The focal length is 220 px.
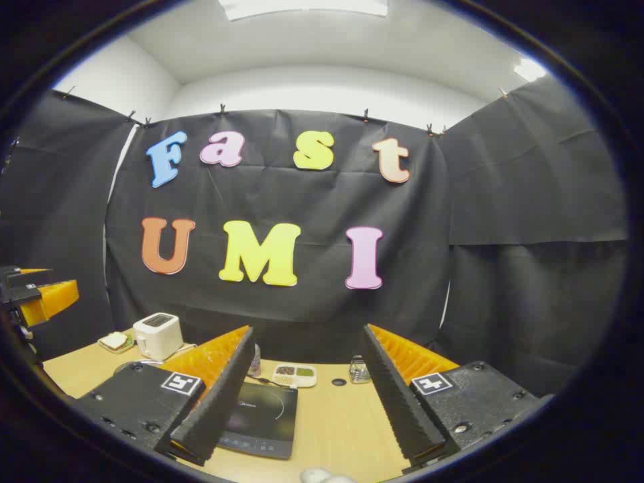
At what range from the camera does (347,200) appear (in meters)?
1.005

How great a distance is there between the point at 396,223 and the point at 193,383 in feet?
3.371

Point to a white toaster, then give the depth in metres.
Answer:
(158, 335), 0.548 metres

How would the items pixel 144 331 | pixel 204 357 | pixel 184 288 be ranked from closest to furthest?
pixel 204 357
pixel 144 331
pixel 184 288

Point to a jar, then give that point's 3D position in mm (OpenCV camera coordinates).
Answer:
[359,369], at (141, 507, 636)

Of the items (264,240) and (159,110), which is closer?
(264,240)

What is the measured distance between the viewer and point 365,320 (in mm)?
925

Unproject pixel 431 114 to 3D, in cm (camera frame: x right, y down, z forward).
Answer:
(85.7, -109.3, 122.4)

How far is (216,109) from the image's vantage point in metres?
1.124

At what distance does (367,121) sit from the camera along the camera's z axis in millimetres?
1147

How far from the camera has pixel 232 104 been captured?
1.140 m

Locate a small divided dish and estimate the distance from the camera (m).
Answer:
(294, 374), 0.672 m

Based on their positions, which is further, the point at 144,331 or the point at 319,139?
the point at 319,139

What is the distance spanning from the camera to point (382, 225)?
0.993 metres

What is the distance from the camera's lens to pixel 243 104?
3.749 ft

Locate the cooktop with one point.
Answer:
(263, 416)

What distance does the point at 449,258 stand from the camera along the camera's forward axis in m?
0.989

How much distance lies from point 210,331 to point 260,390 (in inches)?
18.76

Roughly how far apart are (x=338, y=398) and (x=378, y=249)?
72.0cm

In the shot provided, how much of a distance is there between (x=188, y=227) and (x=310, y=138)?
828 mm

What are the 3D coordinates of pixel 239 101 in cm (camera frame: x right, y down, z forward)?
(-55.5, -113.0, 114.8)
